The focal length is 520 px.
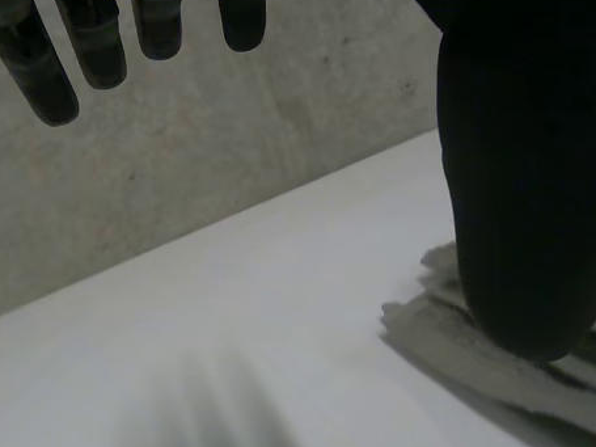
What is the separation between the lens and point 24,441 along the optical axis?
40.6 cm

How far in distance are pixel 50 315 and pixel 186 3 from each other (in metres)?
0.422

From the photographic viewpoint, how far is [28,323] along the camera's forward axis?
595 millimetres

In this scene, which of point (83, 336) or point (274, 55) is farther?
point (274, 55)

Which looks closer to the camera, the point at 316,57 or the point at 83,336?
the point at 83,336

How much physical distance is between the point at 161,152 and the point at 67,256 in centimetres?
18.4

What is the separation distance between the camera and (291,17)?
27.56 inches

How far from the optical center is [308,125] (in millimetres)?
740

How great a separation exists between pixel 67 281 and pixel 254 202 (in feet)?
0.903

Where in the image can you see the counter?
(170, 387)

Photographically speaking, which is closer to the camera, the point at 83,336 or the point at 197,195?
the point at 83,336

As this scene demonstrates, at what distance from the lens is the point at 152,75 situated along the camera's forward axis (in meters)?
0.649

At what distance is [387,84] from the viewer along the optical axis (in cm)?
77.2

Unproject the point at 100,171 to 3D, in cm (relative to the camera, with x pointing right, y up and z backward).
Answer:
(-25.5, 6.7, -64.9)

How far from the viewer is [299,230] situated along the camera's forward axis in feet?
2.056

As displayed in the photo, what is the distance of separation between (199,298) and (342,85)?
0.381 m

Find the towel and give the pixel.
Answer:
(549, 387)

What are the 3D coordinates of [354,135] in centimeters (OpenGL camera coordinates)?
(8.2, 12.8, -77.0)

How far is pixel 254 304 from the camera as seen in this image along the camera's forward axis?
0.507 metres
